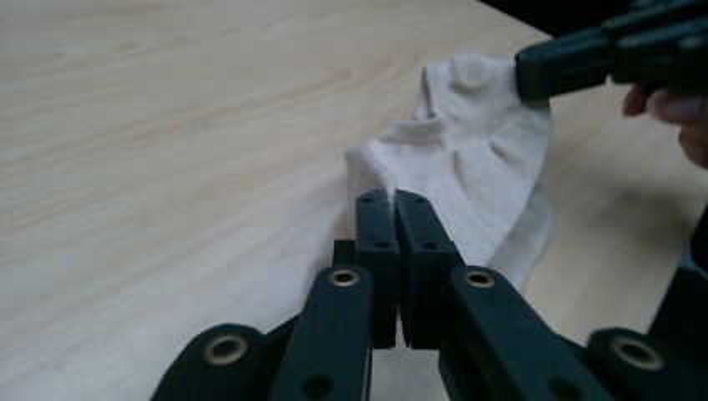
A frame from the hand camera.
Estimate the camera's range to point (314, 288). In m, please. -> 0.068m
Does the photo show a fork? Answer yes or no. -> No
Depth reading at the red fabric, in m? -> I'd need a view that shows the red fabric, and this one doesn't.
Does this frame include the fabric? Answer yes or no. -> Yes
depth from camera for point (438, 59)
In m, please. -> 0.360m
